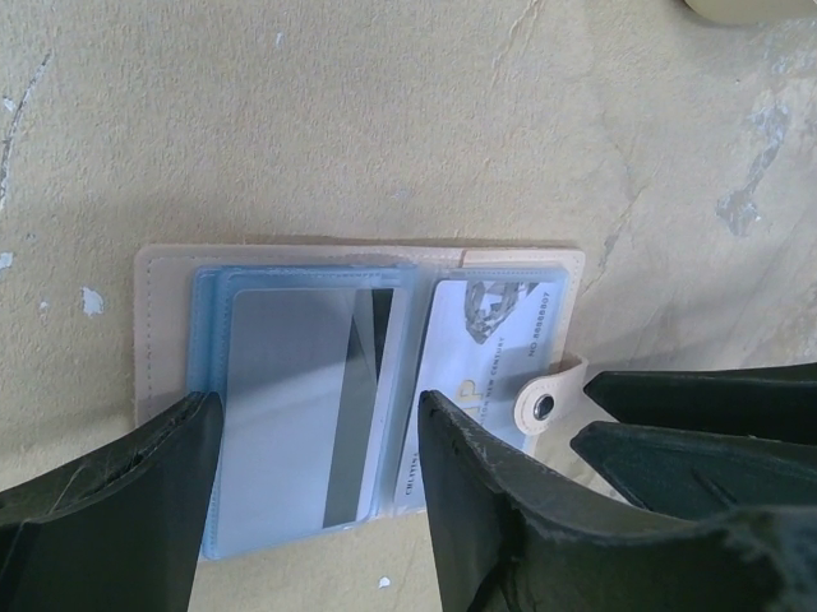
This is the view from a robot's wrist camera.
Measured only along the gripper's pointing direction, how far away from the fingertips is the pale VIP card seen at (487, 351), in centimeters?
3.9 cm

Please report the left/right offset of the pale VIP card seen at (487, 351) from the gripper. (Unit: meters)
0.057 m to the right

